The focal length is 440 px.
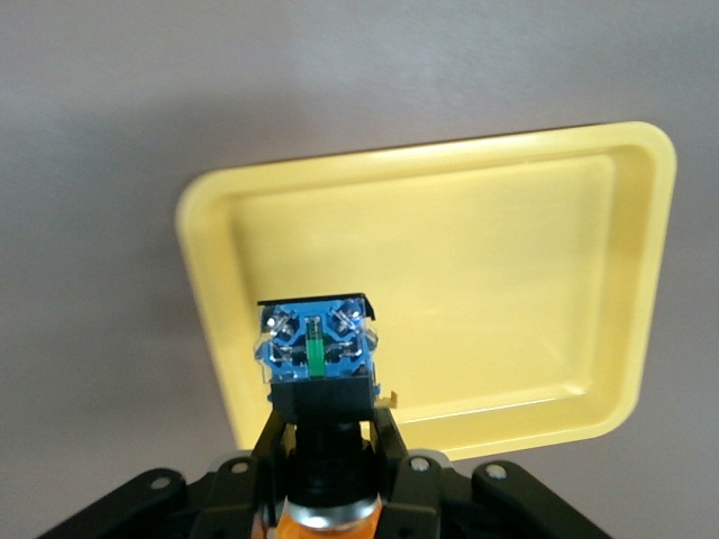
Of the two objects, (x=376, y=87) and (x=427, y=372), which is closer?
(x=376, y=87)

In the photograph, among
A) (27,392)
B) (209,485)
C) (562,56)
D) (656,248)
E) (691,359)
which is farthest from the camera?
(691,359)

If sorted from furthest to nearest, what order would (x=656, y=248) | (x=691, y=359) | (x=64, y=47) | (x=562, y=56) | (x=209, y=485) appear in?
1. (x=691, y=359)
2. (x=656, y=248)
3. (x=562, y=56)
4. (x=64, y=47)
5. (x=209, y=485)

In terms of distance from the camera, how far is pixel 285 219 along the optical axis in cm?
30.9

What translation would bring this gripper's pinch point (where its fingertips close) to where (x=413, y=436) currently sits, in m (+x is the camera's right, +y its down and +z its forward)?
(0.056, 0.084, 0.215)

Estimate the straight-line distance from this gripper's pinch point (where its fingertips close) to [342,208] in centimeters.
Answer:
17.9

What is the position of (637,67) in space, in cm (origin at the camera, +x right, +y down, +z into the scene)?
(18.4, -13.6, 28.8)

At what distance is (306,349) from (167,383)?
0.262 m

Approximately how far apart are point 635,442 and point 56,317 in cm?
52.2

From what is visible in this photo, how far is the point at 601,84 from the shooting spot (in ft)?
0.952

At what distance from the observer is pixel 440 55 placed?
27.5 cm

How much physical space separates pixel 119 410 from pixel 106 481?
0.082 m

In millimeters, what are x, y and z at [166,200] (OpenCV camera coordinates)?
(-134, -49, 296)

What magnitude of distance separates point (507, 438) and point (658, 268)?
188 mm

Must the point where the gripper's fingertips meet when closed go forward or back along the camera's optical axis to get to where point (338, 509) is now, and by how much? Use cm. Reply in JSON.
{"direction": "back", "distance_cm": 3.5}

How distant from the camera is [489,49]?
27.6cm

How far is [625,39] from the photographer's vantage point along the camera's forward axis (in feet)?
0.921

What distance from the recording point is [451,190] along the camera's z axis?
31.0 cm

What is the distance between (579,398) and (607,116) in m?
0.242

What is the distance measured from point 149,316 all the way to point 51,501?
0.218 metres

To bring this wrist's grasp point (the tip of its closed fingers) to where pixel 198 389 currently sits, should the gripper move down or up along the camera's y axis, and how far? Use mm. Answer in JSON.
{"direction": "down", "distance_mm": 37}

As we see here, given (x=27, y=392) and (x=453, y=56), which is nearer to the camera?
(x=453, y=56)

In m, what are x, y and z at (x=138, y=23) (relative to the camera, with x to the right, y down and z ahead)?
(-0.133, -0.147, 0.255)

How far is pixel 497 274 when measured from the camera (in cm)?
33.9

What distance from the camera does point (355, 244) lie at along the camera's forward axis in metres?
0.320

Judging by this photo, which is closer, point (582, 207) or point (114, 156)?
point (114, 156)

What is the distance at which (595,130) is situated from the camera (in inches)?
11.23
